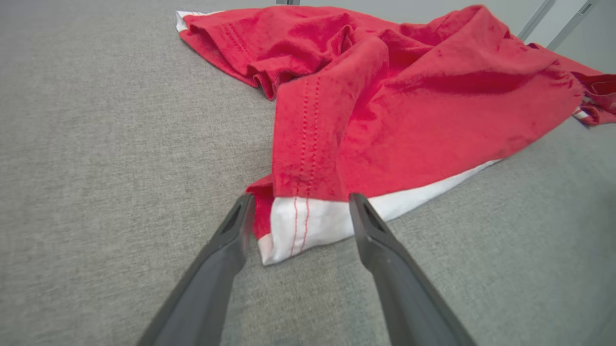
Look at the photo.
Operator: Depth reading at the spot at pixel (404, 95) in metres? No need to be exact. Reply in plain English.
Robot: Close to 0.16 metres.
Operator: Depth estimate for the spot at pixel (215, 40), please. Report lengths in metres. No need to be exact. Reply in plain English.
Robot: Maybe 0.17 metres.
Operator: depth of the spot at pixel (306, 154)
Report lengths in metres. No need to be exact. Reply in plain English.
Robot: Somewhere near 0.10 metres.
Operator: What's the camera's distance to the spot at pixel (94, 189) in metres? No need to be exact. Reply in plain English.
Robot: The depth is 0.11 metres.
